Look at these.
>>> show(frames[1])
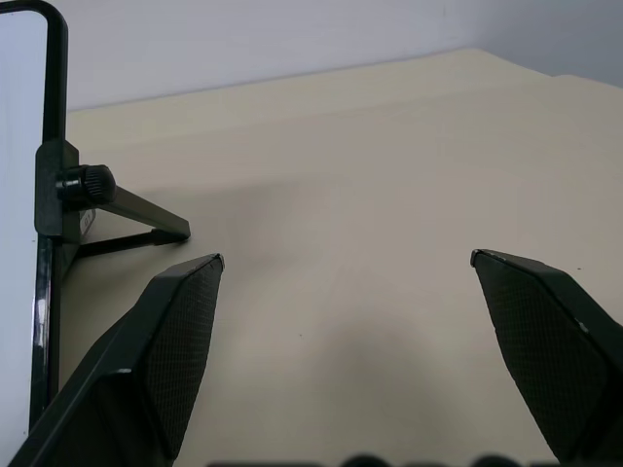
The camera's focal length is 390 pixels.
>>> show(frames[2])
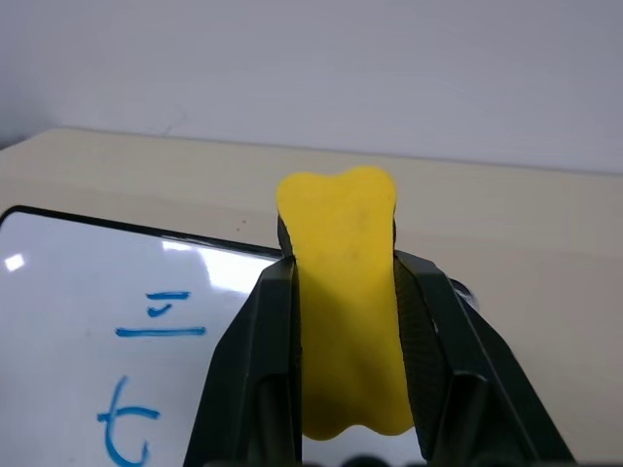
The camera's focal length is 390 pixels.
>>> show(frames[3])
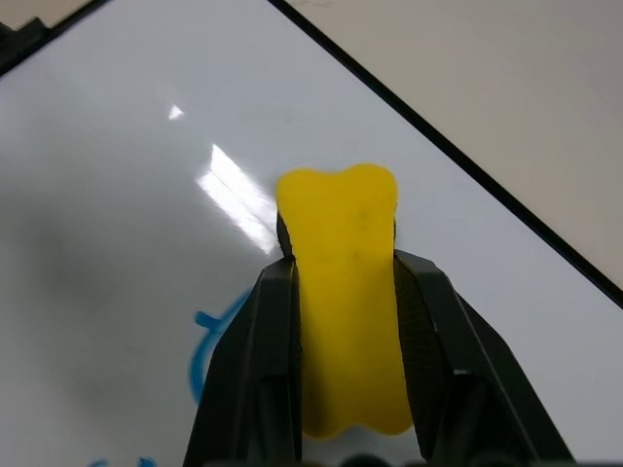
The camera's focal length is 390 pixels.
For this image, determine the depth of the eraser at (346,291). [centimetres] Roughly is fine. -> approximately 9cm
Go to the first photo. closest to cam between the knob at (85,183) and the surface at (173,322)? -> the surface at (173,322)
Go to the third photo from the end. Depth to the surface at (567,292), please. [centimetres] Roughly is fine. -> approximately 7cm
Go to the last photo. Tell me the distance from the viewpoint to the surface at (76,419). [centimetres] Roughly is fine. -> approximately 10cm
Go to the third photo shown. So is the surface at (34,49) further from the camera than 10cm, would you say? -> yes
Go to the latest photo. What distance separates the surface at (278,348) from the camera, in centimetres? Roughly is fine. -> approximately 6cm
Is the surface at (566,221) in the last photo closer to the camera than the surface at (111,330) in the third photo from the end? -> no
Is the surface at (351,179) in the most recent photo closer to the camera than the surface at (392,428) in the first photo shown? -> yes
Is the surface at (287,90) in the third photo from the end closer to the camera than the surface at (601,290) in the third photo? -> no
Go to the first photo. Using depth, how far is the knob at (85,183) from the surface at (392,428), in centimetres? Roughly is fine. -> approximately 13cm
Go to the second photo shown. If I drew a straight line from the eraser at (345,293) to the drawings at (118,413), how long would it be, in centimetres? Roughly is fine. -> approximately 16cm
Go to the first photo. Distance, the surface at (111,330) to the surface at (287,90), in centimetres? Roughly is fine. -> approximately 41cm
